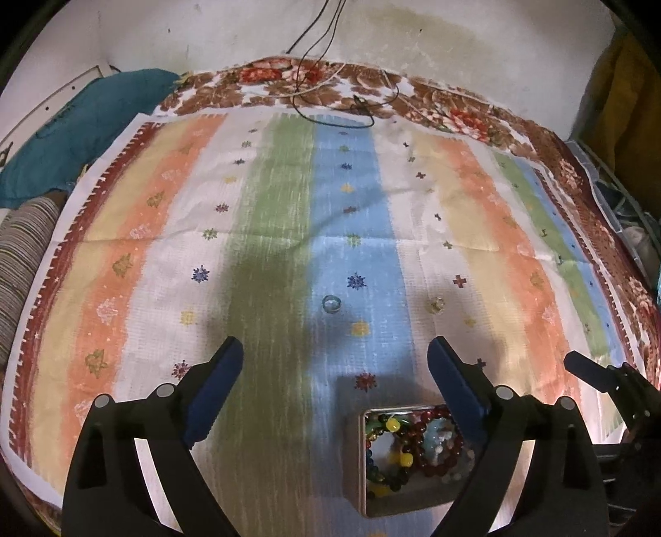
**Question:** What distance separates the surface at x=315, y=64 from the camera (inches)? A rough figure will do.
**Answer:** 25in

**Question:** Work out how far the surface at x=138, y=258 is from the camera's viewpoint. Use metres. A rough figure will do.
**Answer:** 0.27m

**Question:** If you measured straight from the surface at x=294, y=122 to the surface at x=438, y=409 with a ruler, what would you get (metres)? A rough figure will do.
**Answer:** 0.59m

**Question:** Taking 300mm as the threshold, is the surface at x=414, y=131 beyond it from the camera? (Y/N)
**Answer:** Y

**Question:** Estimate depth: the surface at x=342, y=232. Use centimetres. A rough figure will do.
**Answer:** 33cm

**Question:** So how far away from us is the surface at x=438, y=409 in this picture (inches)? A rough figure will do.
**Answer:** 8in

